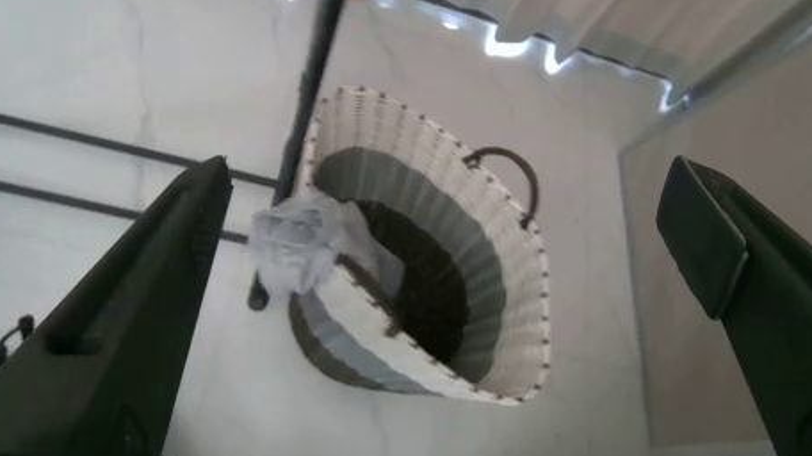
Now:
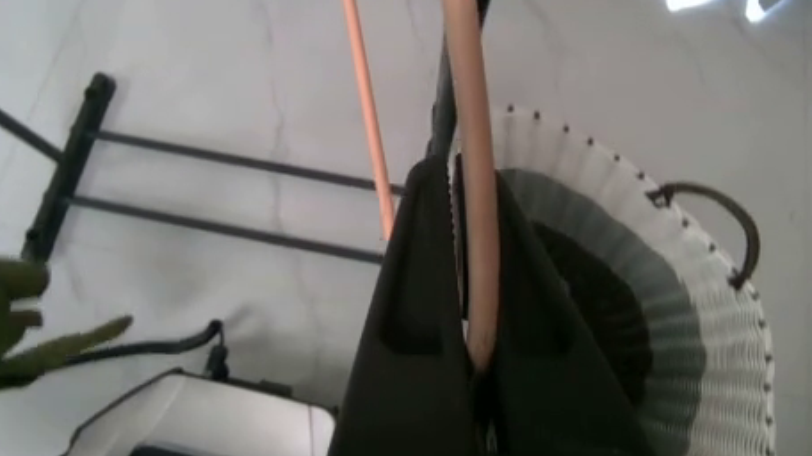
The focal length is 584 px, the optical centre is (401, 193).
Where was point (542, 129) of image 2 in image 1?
[386, 107]
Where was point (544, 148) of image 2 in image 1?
[386, 126]
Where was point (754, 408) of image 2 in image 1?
[535, 314]
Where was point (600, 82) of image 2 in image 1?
[434, 107]
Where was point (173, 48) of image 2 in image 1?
[39, 35]
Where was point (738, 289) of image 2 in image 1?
[525, 229]
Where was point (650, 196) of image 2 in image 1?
[465, 161]
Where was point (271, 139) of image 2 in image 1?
[136, 127]
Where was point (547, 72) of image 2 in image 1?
[391, 94]
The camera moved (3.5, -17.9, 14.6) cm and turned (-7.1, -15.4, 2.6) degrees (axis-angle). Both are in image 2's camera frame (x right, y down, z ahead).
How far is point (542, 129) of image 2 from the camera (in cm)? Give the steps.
Match in image 1: (386, 107)
Lens distortion: small
Corrected for the turn = (386, 107) rotated by (7.1, 15.4, -2.6) degrees = (542, 24)
Disparity in y = 24 - 129 = -105 px
Pixels from centre = 24 - 193 = -169 px
Depth = (focal length · move down - pixels from centre · move ahead) / disparity = (584 · (-17.9) - (-169) · 14.6) / (-105) = (-10453.6 - (-2467.4)) / (-105) = -7986.2 / (-105) = 76.1 cm
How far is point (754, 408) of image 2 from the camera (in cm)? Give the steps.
Match in image 1: (535, 314)
Lens distortion: small
Corrected for the turn = (535, 314) rotated by (7.1, 15.4, -2.6) degrees = (716, 238)
Disparity in y = 238 - 408 = -170 px
Pixels from centre = 238 - 193 = 45 px
Depth = (focal length · move down - pixels from centre · move ahead) / disparity = (584 · (-17.9) - 45 · 14.6) / (-170) = (-10453.6 - 657) / (-170) = -11110.6 / (-170) = 65.4 cm
